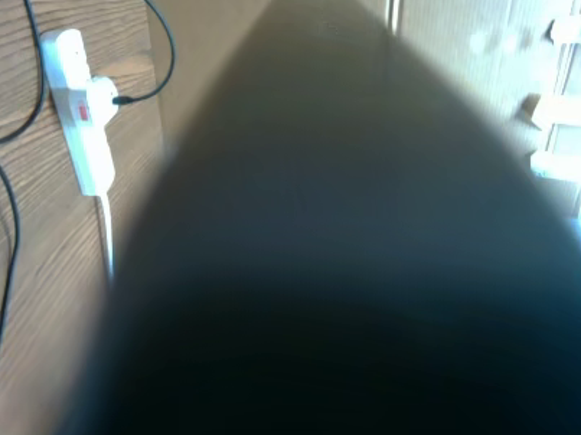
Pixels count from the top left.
(1) Is the surface at (126, 9) nearer the camera than the surface at (0, 84), or is it the reverse? Format: JSON
Solution: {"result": "surface at (0, 84)"}
(2) What distance is the socket near (82, 108) from the camera at, in cm? Format: JSON
Solution: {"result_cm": 51.6}
(3) Is the camera closer to the surface at (573, 82) than to the surface at (30, 287)? Format: JSON
Solution: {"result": false}
(4) What's the camera-distance offset of the surface at (477, 104) beyond the surface at (129, 7), in cm? Format: JSON
Solution: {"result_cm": 14.9}
(5) What distance is the surface at (131, 71) from the camera at, in cm? Format: JSON
Solution: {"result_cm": 74.5}
(6) Between the surface at (131, 71) and the socket near (82, 108), how far is it, in cm? Format: JSON
Solution: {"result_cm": 25.7}
